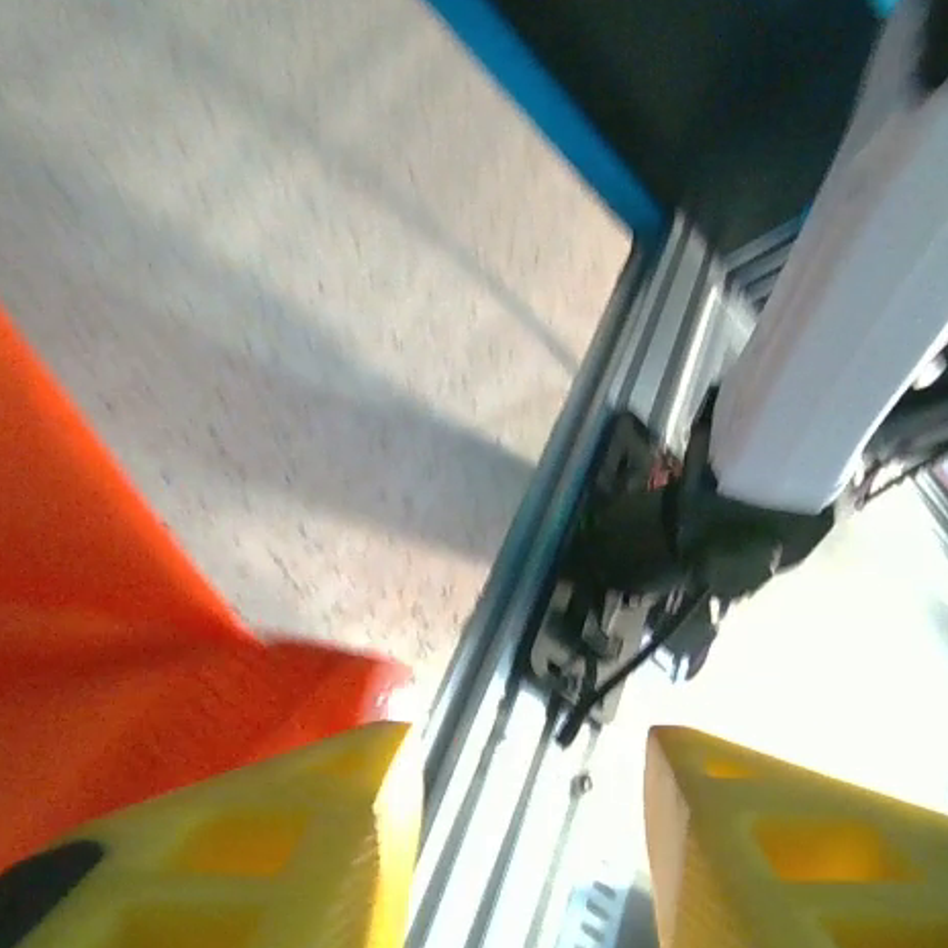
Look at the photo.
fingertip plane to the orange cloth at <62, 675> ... 14 centimeters
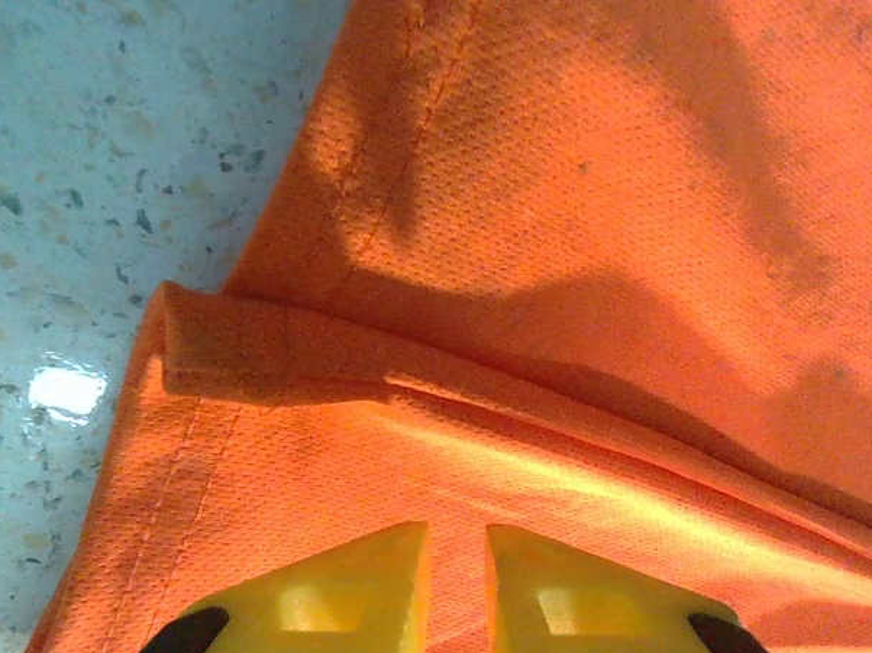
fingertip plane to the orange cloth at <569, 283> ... 3 centimeters
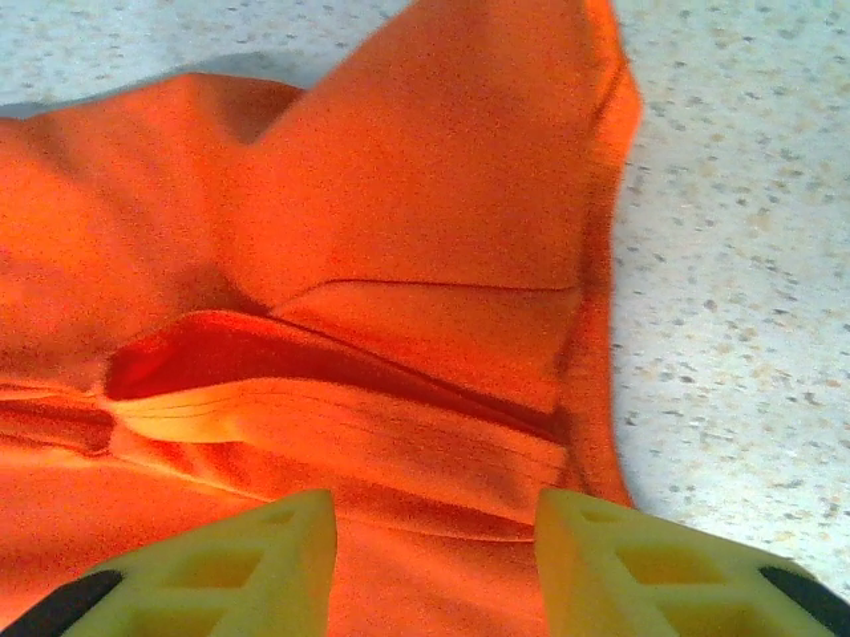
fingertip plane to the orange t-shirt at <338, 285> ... 8 centimeters
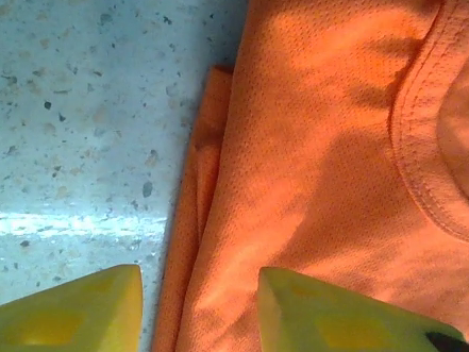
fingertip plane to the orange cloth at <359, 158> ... 5 centimeters
